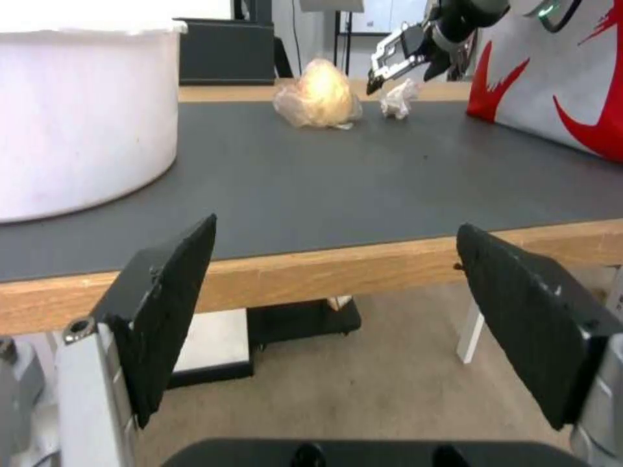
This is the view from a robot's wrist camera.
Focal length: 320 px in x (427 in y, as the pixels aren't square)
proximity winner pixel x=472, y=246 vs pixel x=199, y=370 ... pixel x=472, y=246
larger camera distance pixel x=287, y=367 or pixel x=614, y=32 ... pixel x=287, y=367
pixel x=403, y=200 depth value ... 0.263 metres
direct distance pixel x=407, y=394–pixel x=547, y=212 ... 0.970 metres
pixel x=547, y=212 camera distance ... 0.253 metres
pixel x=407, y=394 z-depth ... 1.105 metres
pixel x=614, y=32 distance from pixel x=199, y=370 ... 1.160 metres
